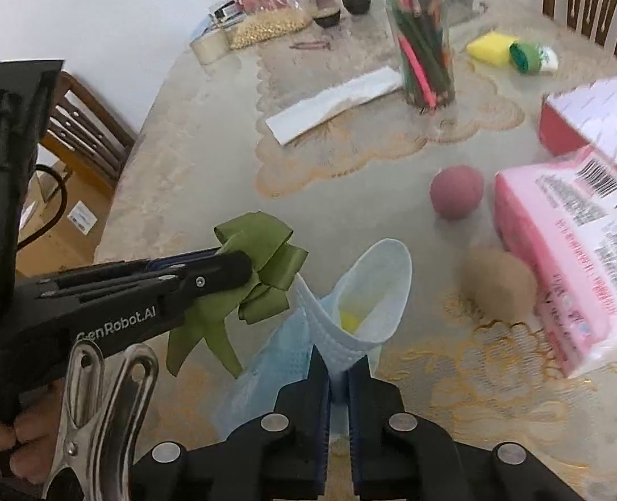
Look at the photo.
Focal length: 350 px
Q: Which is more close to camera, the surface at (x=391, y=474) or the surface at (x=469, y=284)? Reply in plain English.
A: The surface at (x=391, y=474).
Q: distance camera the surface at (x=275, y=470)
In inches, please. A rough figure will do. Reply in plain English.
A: Estimated at 3 inches.
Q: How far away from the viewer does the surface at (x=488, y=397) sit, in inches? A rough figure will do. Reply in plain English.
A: The depth is 7 inches.
